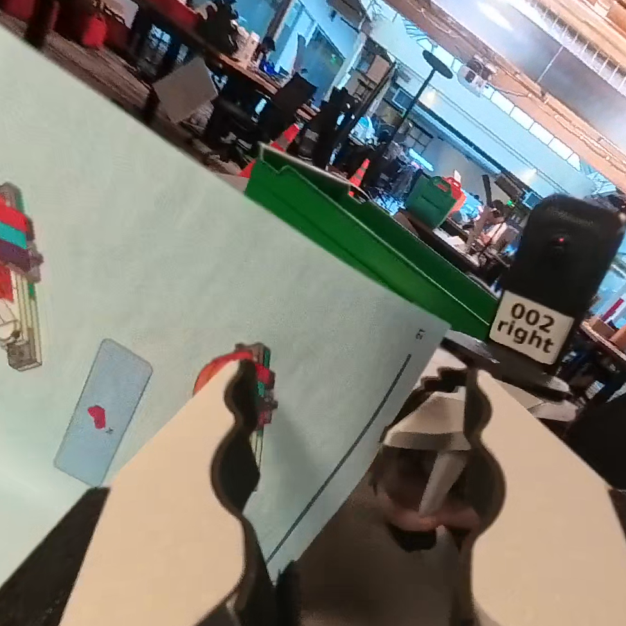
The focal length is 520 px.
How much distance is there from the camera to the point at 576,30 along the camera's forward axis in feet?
17.15

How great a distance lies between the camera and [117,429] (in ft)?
0.56

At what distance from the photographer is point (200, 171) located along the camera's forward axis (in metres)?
0.15

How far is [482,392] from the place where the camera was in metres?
0.12

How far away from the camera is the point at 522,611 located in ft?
0.20

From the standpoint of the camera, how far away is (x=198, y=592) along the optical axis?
0.07m

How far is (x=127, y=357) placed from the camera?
165 mm

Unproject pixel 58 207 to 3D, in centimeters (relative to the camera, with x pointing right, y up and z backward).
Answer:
(-6.9, 2.5, -16.0)

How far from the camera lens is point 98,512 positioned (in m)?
0.08

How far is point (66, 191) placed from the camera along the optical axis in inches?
6.26
